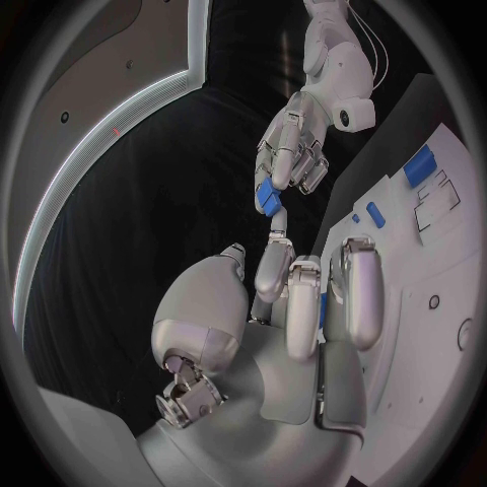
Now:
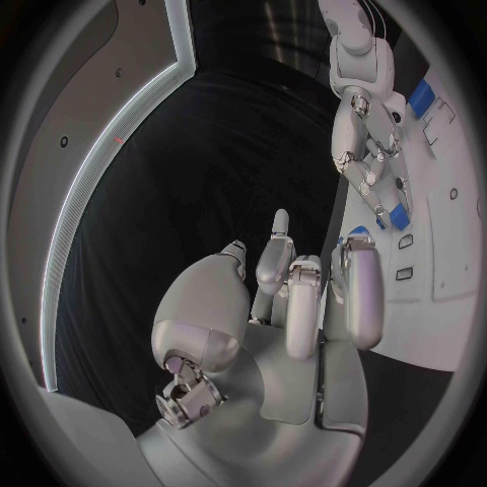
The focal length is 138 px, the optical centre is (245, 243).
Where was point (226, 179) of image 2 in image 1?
[211, 201]
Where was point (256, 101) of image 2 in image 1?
[255, 128]
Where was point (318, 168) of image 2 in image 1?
[304, 208]
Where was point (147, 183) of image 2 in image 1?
[135, 184]
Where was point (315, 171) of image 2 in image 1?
[301, 211]
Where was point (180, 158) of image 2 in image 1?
[170, 168]
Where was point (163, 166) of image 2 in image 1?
[153, 172]
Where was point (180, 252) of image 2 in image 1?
[155, 264]
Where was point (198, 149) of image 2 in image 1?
[189, 164]
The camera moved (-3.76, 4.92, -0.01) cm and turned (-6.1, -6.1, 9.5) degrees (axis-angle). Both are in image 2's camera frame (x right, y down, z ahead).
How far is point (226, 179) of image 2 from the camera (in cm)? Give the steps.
Match in image 1: (211, 201)
Lens distortion: too large to triangulate
Estimated depth: about 73.3 cm
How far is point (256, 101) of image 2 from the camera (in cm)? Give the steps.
Match in image 1: (255, 128)
Lens distortion: too large to triangulate
Estimated depth: about 85.5 cm
